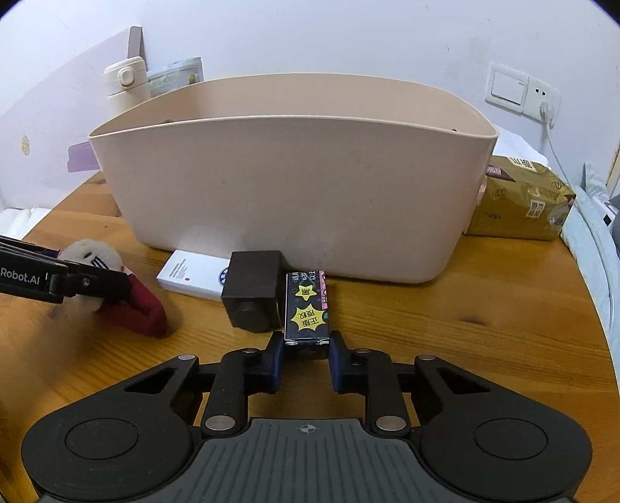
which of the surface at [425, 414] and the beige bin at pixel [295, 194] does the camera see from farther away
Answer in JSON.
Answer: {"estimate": "beige bin at pixel [295, 194]"}
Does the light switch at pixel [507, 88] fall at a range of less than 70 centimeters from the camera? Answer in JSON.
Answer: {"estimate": true}
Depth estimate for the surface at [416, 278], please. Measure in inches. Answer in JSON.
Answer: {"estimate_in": 7.4}
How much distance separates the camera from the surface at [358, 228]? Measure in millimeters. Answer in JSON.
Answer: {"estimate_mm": 161}
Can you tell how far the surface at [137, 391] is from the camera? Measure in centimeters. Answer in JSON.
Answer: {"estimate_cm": 6.9}
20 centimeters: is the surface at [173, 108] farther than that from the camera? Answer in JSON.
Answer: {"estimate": true}
